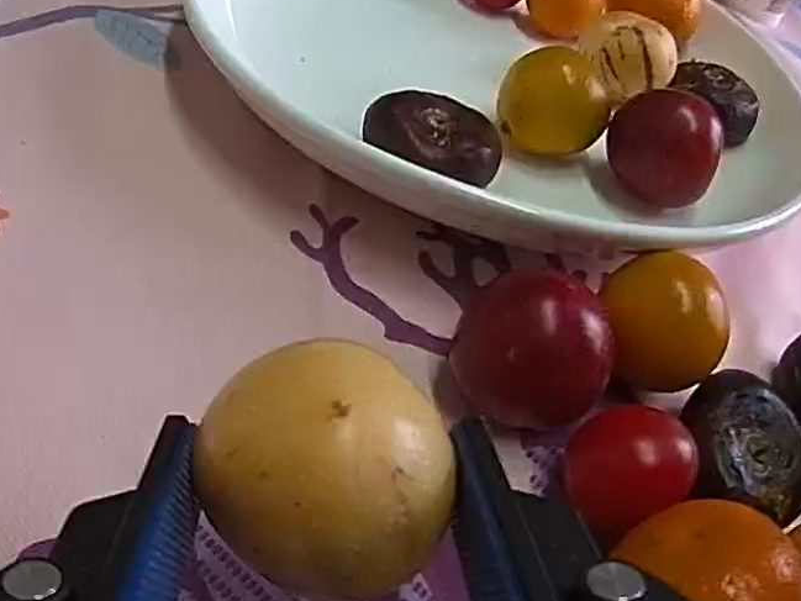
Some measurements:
Width across the pale yellow round fruit located at (325, 469), please.
A) 0.9 in B) 1.6 in
Answer: B) 1.6 in
Who is nearer to the camera, the pale yellow round fruit located at (325, 469) or the red plum located at (532, 349)?
A) the red plum B) the pale yellow round fruit
Answer: B) the pale yellow round fruit
The white oval plate located at (319, 17) from the small tomato located at (632, 469), distance?
A) 4.5 in B) 8.5 in C) 2.4 in D) 16.2 in
Answer: B) 8.5 in
Figure out whether the large orange located at (709, 576) or the dark fruit located at (749, 446) is nearer the camera.
A) the dark fruit B) the large orange
Answer: B) the large orange
